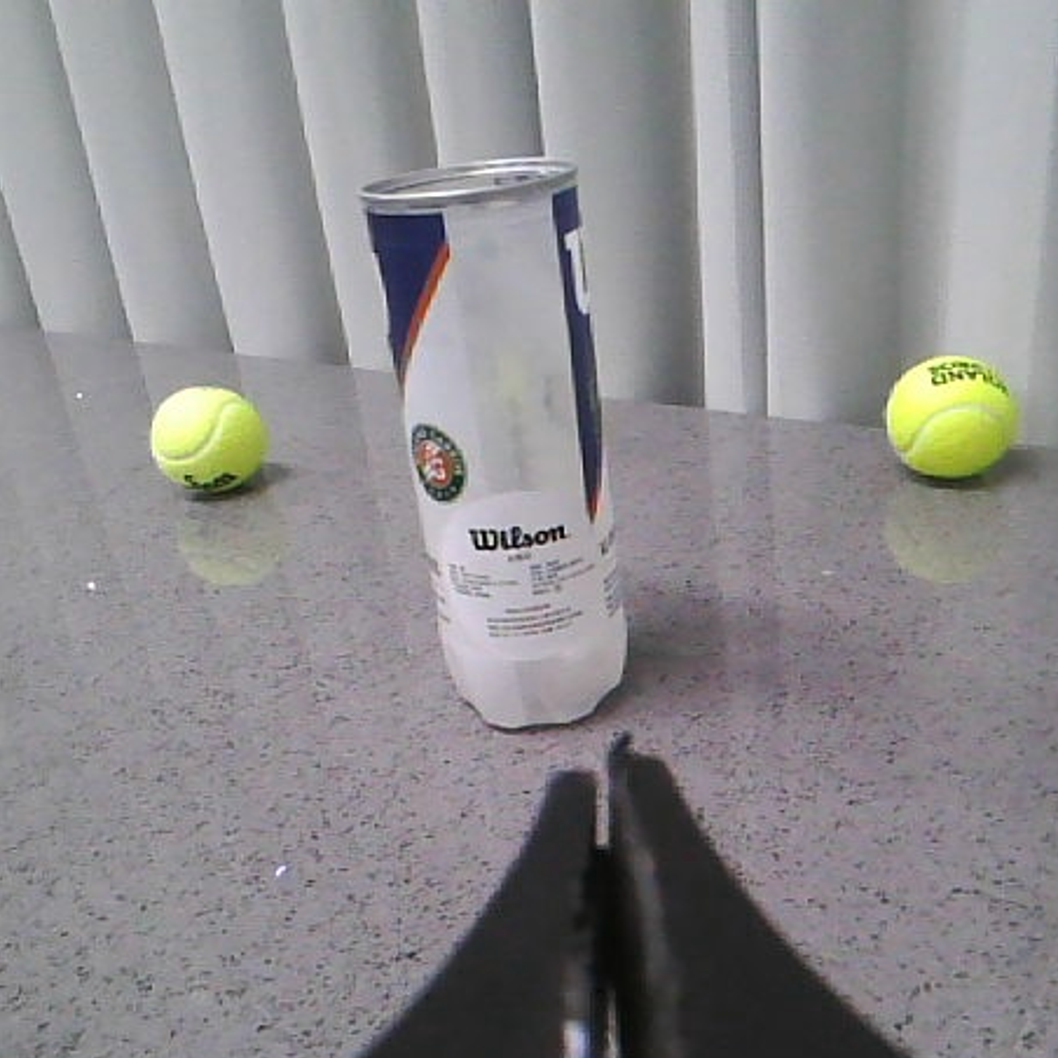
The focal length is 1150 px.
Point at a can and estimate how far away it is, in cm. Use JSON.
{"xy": [473, 239], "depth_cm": 36.0}
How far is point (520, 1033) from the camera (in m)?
0.069
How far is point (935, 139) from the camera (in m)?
0.655
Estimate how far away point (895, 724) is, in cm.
43.9
